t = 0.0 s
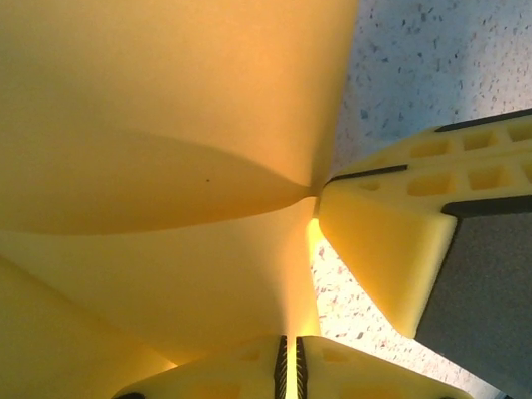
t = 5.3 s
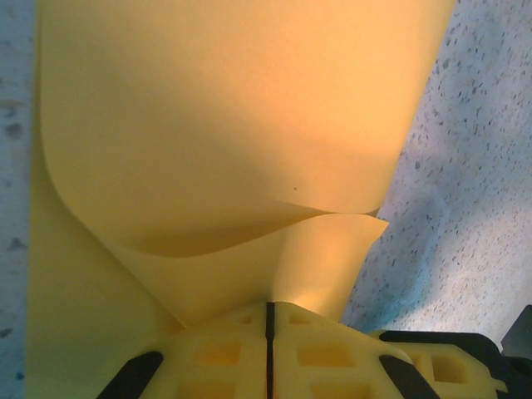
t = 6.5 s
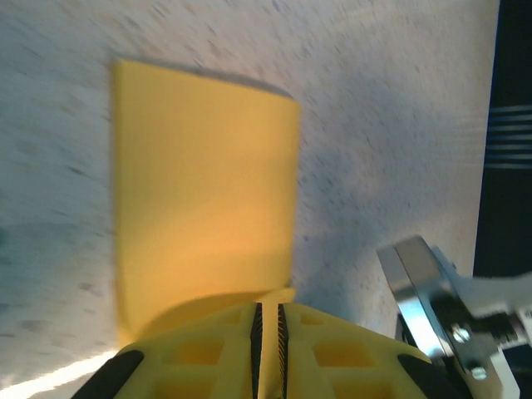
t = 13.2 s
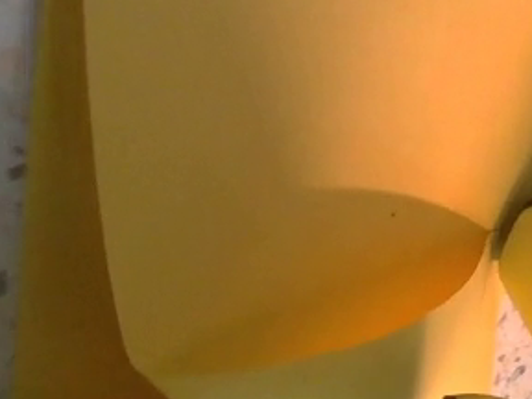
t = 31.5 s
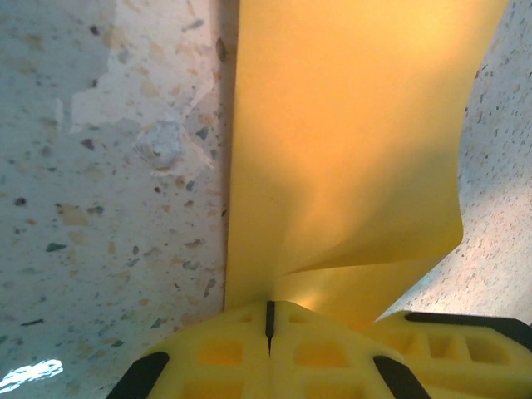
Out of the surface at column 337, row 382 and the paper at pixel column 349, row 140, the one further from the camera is the paper at pixel column 349, row 140.
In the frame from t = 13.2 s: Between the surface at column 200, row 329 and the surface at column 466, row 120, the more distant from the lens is the surface at column 466, row 120.
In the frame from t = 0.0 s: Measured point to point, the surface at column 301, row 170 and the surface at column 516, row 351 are 6.6 centimeters apart.
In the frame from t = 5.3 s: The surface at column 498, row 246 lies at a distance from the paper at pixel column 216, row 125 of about 25.2 centimeters.
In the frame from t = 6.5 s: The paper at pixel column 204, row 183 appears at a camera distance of 13.5 centimeters.
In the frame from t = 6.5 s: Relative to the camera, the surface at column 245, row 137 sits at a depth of 15.0 centimeters.
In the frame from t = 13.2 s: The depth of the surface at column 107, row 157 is 7.4 centimeters.
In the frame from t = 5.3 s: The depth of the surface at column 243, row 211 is 7.6 centimeters.
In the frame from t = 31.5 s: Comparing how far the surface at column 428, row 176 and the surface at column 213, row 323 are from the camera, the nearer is the surface at column 213, row 323.
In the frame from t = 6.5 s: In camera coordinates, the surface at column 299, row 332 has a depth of 7.1 centimeters.
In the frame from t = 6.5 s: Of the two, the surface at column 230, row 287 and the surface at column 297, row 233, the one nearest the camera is the surface at column 230, row 287.
